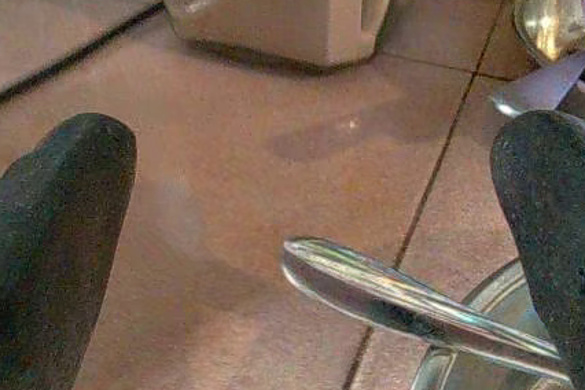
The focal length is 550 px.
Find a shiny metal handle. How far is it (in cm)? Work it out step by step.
Location: (411, 300)
Opposite edges: (414, 337), (436, 291)
Size in pixels = √((436 - 414)² + (337 - 291)²) = 51 px
Physical size ≈ 1.1 cm
Distance from the camera = focal length × physical size / size in pixels = 550 × 1.1 / 51 = 11.9 cm
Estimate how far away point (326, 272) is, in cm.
12.8
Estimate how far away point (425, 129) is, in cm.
23.8
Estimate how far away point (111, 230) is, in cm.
8.8
